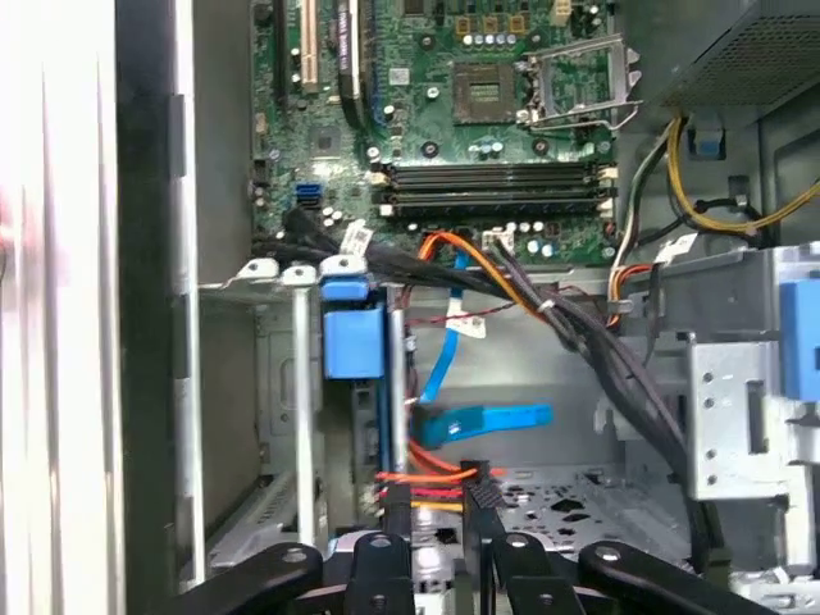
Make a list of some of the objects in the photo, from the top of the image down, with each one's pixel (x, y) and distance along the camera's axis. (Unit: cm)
1. black memory slot: [279, 21]; 33.7 cm
2. green motherboard: [408, 119]; 34.4 cm
3. yellow cable: [678, 127]; 32.9 cm
4. black memory slot: [540, 168]; 33.5 cm
5. black memory slot: [441, 206]; 32.2 cm
6. yellow cable: [452, 238]; 30.5 cm
7. black cable bundle: [305, 241]; 29.4 cm
8. metal drive bracket: [301, 279]; 20.0 cm
9. blue plastic latch: [350, 288]; 19.6 cm
10. blue plastic latch: [800, 300]; 18.8 cm
11. blue plastic latch: [354, 341]; 20.0 cm
12. black cable bundle: [624, 379]; 24.4 cm
13. blue flat cable: [431, 390]; 28.9 cm
14. metal drive bracket: [738, 429]; 19.6 cm

